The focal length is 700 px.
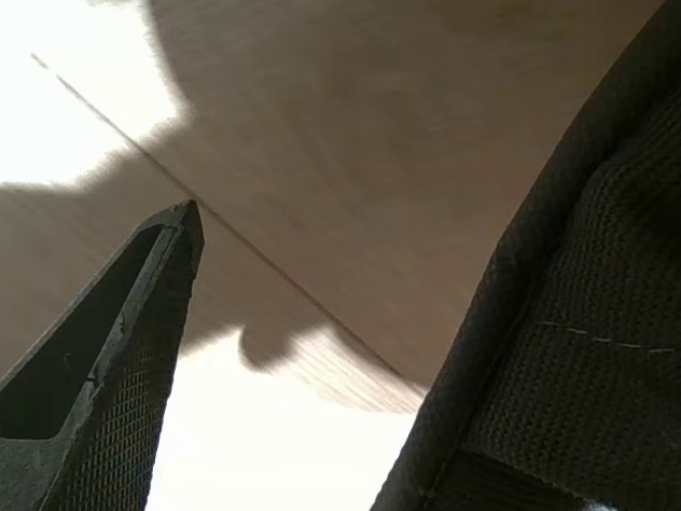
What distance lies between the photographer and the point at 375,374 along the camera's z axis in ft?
0.621

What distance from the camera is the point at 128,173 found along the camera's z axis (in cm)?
13.3

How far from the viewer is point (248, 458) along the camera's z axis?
0.840ft

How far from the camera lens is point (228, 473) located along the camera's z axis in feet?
0.892

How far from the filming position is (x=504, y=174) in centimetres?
13.5

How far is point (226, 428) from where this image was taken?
0.768ft

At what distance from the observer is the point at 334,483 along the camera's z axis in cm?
27.0
